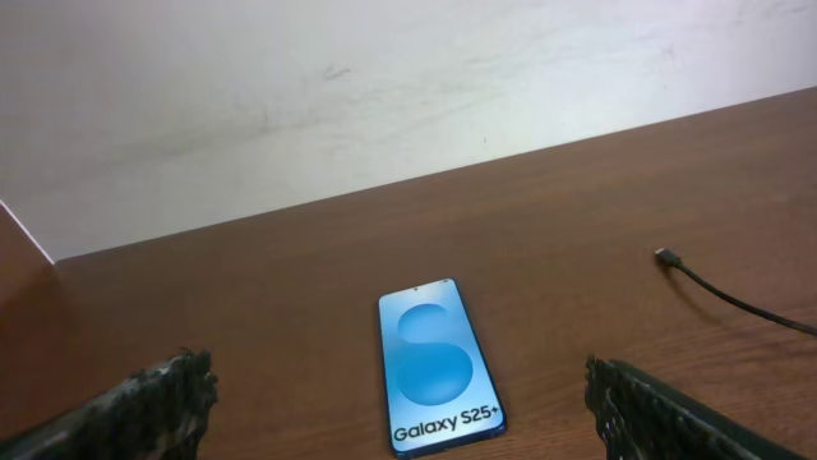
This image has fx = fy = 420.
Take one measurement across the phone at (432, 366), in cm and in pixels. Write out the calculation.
Real span ≈ 7.4 cm
Endpoints: (385, 379), (481, 354)
Span in the image = sqrt((481 - 385)^2 + (379 - 354)^2) = 99 px
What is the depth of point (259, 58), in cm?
52.6
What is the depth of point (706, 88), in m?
0.59
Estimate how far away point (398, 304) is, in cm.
37.6
